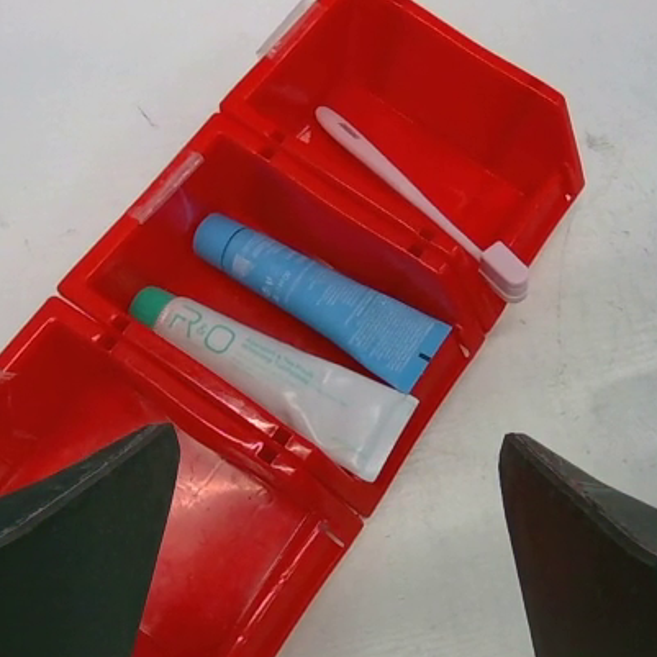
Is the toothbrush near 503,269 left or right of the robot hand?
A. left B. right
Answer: B. right
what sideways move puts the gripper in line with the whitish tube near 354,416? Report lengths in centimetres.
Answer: Right: 0.2 centimeters
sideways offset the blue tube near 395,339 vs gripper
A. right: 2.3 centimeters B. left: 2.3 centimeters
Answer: A. right: 2.3 centimeters
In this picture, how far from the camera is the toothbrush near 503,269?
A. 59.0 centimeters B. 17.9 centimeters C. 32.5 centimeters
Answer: C. 32.5 centimeters
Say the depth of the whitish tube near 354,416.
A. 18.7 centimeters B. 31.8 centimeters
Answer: B. 31.8 centimeters
